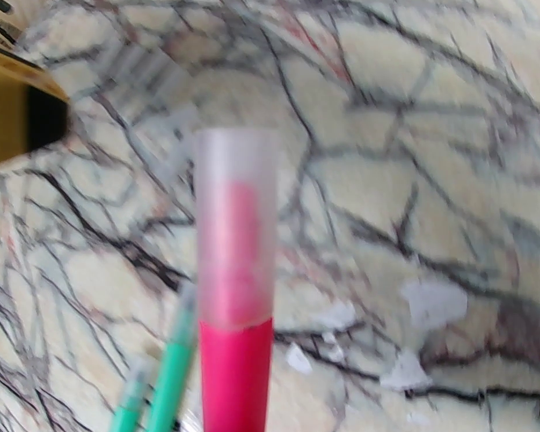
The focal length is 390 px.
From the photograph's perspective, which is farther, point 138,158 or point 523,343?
point 138,158

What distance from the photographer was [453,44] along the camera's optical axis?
0.213 m

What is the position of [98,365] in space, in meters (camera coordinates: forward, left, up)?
(0.226, 0.112, -0.098)

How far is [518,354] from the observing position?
15.2 centimetres

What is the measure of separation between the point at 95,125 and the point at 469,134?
0.277 meters

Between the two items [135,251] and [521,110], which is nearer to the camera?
[521,110]

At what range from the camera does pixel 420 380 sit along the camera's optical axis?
0.166 meters

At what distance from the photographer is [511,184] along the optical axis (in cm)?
17.9

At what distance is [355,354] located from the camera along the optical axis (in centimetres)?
18.1

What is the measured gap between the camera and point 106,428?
0.687 ft

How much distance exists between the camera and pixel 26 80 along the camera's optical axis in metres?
0.115

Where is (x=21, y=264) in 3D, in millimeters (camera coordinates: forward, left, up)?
(280, 210, -39)

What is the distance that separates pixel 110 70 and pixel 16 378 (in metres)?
0.282

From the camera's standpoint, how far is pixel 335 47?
241 millimetres

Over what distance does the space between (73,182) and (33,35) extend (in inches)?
12.22

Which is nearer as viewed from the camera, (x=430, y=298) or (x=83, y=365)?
(x=430, y=298)

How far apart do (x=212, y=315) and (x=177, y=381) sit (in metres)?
0.151
